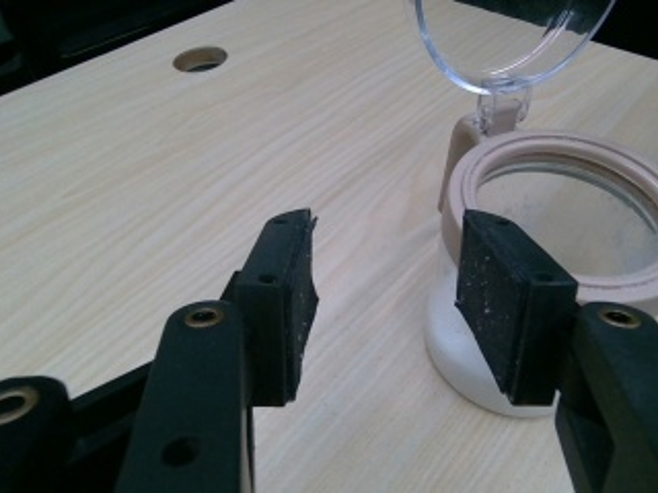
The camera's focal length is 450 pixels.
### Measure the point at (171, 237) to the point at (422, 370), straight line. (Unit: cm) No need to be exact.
17 centimetres

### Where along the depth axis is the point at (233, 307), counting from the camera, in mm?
77 millimetres

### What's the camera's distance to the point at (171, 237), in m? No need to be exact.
0.27 metres

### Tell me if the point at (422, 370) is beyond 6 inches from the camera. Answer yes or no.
yes

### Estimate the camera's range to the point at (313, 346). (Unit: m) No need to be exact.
0.22 metres

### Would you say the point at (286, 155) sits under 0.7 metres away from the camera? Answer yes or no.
yes

